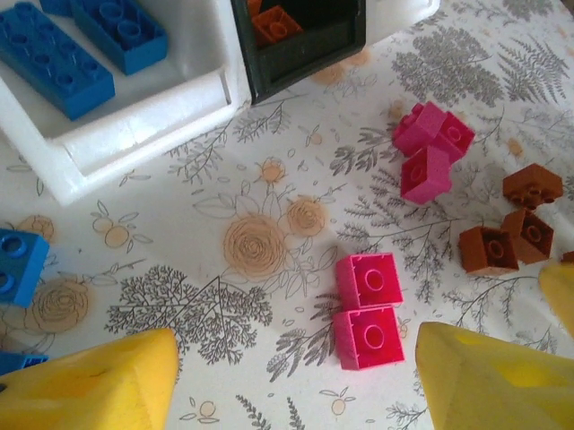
- remaining fingertip advance to the black bin @ [305, 54]?
(A) 8.9 centimetres (B) 19.2 centimetres
- B
- If I want the fingers aimed exactly at the white bin @ [143, 116], how do I shift them without going forward?
(A) left: 7.5 centimetres, then up: 4.0 centimetres (B) right: 7.5 centimetres, then up: 4.0 centimetres (C) right: 7.5 centimetres, then down: 4.0 centimetres (D) left: 7.5 centimetres, then down: 4.0 centimetres
- A
- In gripper-forward terms, how far away is the white bin @ [143, 116] from the tips?
(A) 7.3 centimetres (B) 10.9 centimetres
- B
- As viewed from the wrist camera, by how much is the black bin @ [305, 54] above or below the gripper's line?
(A) up: 6.7 centimetres (B) down: 6.7 centimetres
- A
- Is the blue brick on the gripper's right or left side?
(A) left (B) right
- A
- From where this photo was taken, how far away is the blue brick?
(A) 21.6 centimetres (B) 10.8 centimetres (C) 15.3 centimetres
- C
- If I wanted my jaws lined up with the black bin @ [305, 54], how far would I slide sideways? Give it in cm.
- Right: 0.8 centimetres
